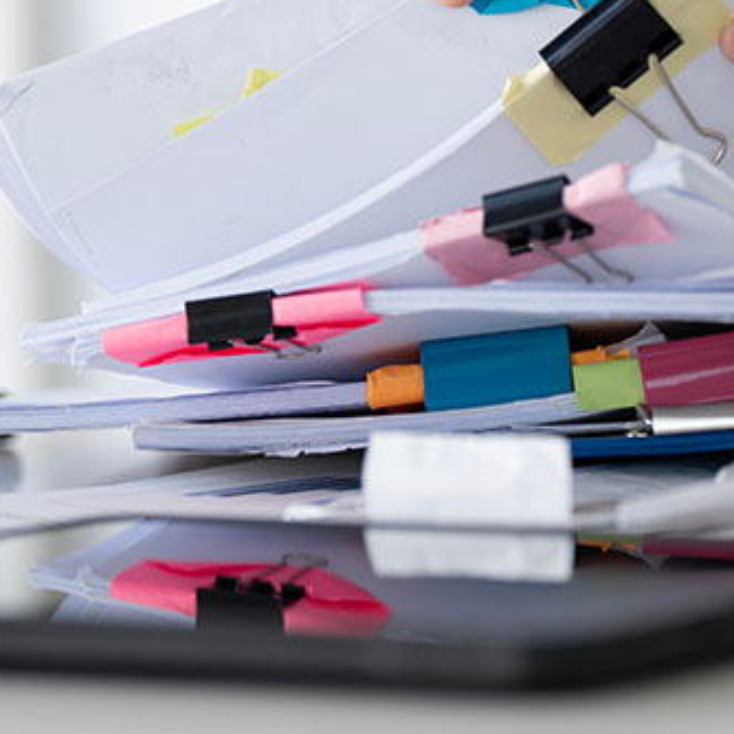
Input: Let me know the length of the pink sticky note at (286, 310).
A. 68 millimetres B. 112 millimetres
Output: A
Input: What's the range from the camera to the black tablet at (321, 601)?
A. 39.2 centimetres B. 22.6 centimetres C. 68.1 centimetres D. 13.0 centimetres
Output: C
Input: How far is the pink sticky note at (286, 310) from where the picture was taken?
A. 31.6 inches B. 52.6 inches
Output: A
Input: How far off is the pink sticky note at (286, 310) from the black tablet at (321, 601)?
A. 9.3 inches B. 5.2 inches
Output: B
